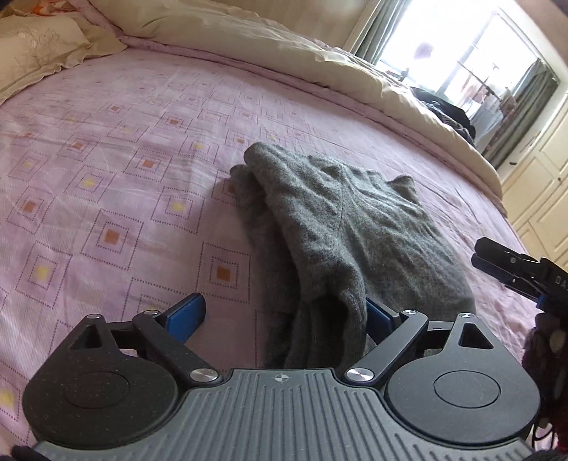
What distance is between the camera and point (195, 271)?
0.541 ft

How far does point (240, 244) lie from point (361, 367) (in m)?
0.142

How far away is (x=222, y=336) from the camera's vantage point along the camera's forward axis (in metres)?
0.144

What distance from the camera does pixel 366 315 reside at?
121mm

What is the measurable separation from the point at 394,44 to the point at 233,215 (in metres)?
2.704

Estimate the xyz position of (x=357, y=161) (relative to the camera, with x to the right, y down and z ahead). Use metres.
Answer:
(0.118, -0.117, 0.386)

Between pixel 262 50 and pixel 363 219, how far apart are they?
0.515 meters

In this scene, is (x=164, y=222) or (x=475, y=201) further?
(x=475, y=201)

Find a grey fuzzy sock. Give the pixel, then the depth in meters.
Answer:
[348,227], 0.181 meters

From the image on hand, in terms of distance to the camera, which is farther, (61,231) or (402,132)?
(402,132)

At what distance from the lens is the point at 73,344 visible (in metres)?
0.063

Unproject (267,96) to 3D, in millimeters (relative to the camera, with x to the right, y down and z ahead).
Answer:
(-24, -260, 441)

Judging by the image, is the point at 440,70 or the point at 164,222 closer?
the point at 164,222

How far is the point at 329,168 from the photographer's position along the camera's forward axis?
9.31 inches

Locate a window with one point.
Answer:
(462,60)

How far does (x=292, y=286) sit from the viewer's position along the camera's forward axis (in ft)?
0.534

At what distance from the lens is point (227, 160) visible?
252mm

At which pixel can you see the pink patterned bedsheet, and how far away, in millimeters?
(107, 170), 186 millimeters

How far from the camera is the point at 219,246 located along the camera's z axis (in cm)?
18.5

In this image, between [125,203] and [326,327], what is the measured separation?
0.537 ft
